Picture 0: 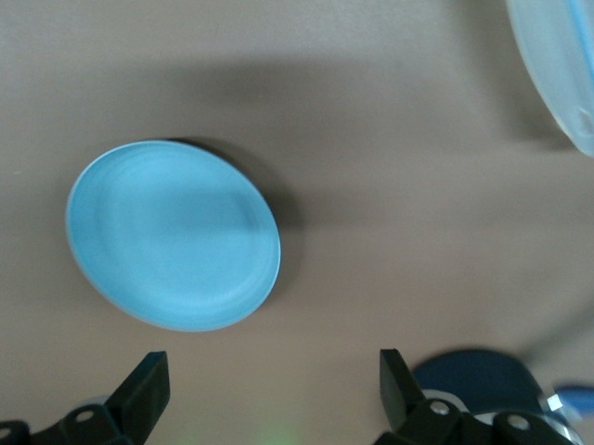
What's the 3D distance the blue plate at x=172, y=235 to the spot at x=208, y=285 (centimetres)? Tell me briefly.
Just about 6.5 centimetres.

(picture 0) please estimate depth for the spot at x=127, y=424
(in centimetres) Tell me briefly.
About 11.4 centimetres.

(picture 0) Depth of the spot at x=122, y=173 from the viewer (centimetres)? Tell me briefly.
The spot at x=122, y=173 sits about 32.8 centimetres away.

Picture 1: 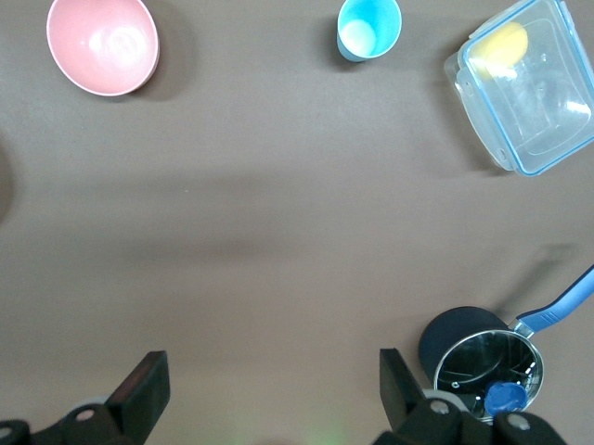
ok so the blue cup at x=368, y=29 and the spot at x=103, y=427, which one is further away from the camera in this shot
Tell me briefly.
The blue cup at x=368, y=29.

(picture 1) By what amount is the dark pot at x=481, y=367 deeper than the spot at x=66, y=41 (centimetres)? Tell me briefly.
Roughly 9.4 centimetres farther from the camera.

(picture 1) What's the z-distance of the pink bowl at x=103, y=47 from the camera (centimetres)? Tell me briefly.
49.2 centimetres, roughly.

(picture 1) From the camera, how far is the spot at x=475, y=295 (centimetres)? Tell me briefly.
The spot at x=475, y=295 sits about 60.5 centimetres away.

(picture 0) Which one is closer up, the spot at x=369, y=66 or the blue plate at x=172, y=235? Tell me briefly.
That's the spot at x=369, y=66.

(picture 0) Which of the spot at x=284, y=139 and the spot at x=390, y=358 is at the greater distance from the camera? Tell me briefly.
The spot at x=284, y=139 is more distant.

